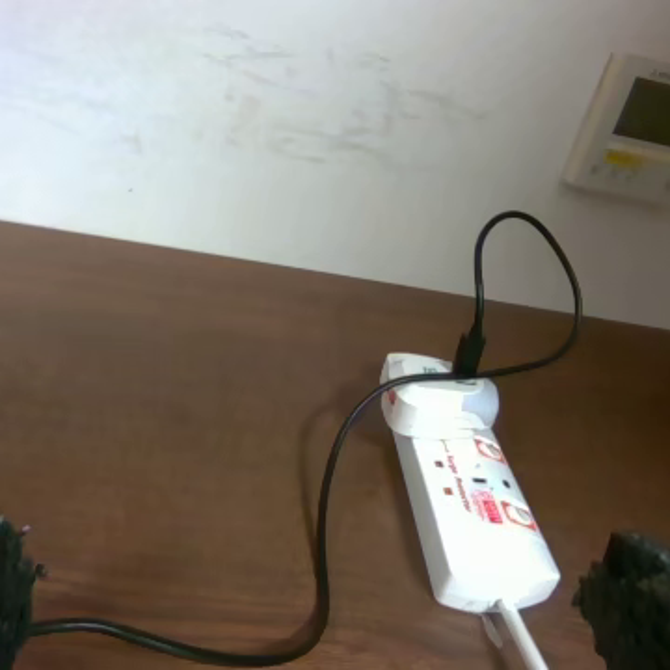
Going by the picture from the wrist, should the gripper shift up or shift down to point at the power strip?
down
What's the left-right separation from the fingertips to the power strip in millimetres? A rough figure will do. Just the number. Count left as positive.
-86
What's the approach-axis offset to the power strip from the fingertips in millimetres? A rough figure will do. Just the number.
157
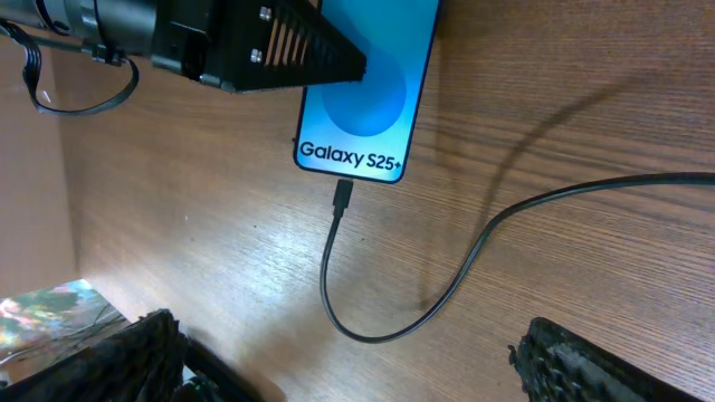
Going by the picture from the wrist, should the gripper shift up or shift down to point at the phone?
up
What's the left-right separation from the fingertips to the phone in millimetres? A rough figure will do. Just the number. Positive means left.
-2
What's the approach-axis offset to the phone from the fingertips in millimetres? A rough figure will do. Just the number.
157
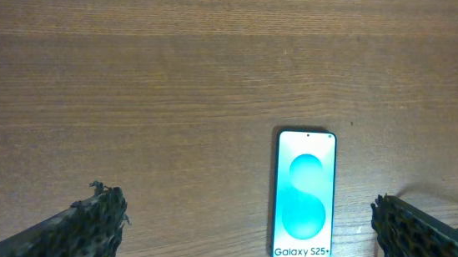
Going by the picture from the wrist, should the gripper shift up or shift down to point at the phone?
down
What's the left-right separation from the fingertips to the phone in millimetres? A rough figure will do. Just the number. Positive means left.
-59
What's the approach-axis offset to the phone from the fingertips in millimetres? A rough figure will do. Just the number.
170
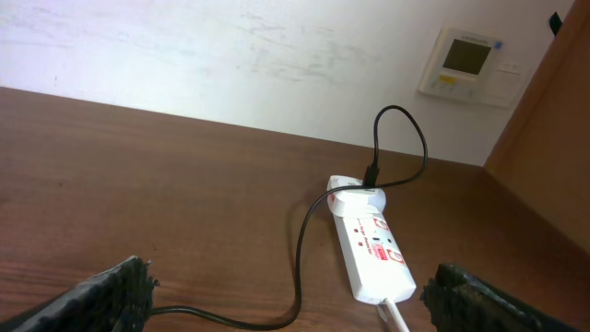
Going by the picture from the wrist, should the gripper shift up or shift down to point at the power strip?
down
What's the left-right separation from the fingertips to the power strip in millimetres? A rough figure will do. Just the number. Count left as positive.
-88
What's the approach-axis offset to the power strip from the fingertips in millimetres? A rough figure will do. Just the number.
157
